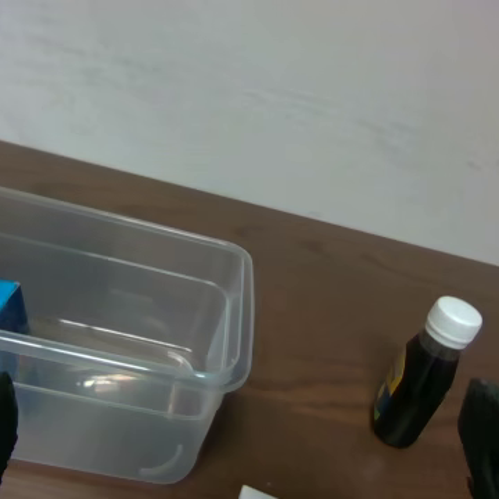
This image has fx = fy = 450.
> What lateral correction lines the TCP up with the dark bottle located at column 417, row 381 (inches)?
4.6 to the right
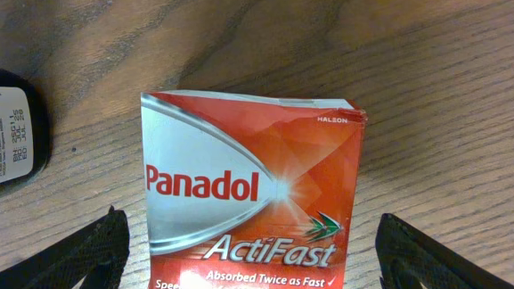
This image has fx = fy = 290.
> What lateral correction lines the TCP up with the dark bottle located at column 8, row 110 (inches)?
3.6 to the left
